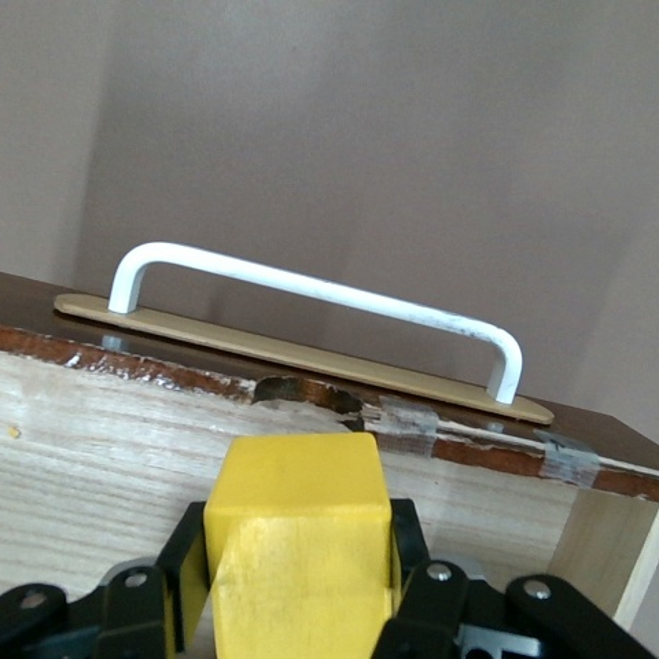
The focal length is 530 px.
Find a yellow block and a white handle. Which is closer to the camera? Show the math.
Yellow block: at (297, 514), depth ≈ 13.6 cm
White handle: at (154, 253), depth ≈ 19.3 cm
Depths: 13.6 < 19.3
Closer to the camera: yellow block
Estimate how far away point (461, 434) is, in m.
0.180
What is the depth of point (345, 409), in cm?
18.8
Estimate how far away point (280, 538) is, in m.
0.136
